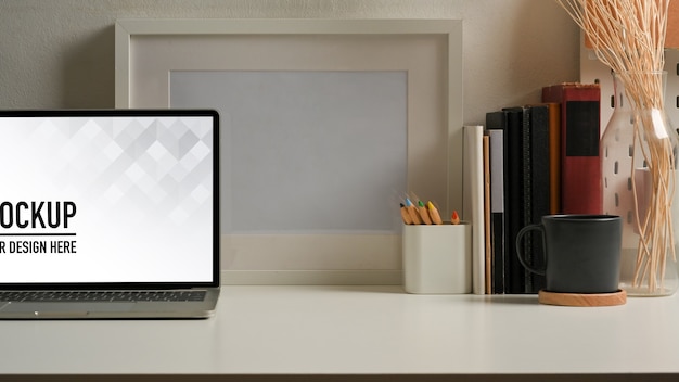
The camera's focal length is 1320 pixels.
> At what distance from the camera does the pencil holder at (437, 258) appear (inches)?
Maybe 64.5 in.
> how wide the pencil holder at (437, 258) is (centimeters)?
8.4 cm wide.
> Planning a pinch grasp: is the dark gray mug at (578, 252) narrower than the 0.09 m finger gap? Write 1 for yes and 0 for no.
0
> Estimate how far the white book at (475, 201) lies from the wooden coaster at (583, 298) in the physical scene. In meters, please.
roughly 0.196 m
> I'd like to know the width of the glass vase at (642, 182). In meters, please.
0.088 m wide.
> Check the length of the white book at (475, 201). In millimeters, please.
Around 206 mm long.
